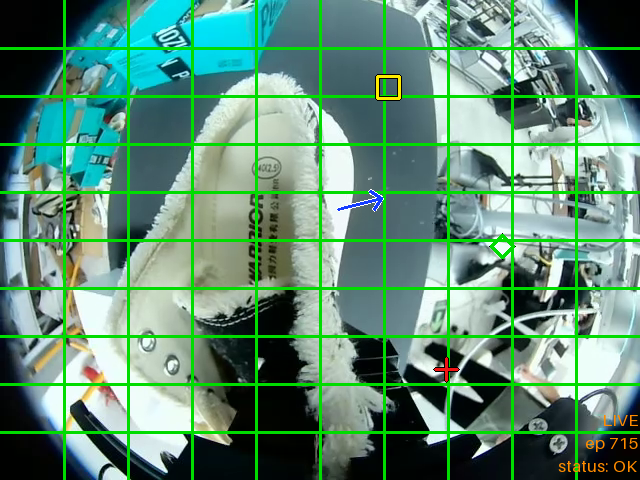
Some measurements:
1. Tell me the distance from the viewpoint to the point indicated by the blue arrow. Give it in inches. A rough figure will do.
14 inches or so.
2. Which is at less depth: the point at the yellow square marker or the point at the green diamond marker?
The point at the yellow square marker, by the look of it.
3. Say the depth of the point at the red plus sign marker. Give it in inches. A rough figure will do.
About 61 inches.
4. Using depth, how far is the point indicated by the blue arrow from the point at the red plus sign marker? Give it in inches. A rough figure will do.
Just about 81 inches.
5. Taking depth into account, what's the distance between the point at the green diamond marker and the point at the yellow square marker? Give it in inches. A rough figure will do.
58 inches or so.
